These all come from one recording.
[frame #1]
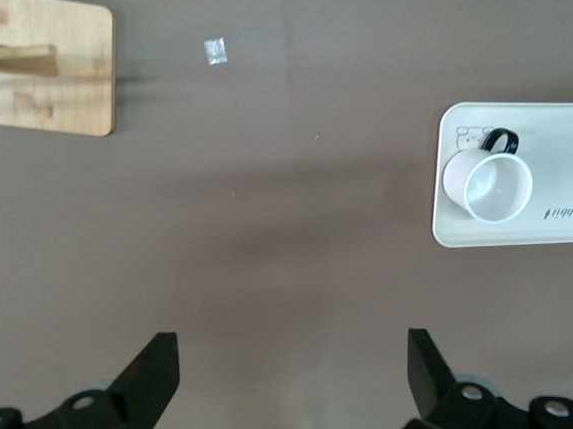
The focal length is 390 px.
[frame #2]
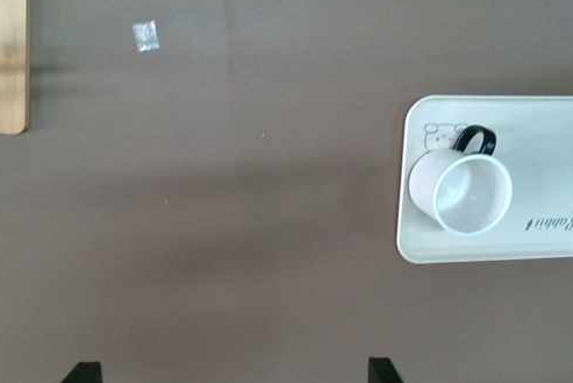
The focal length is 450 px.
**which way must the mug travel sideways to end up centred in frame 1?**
left

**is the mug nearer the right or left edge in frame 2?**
right

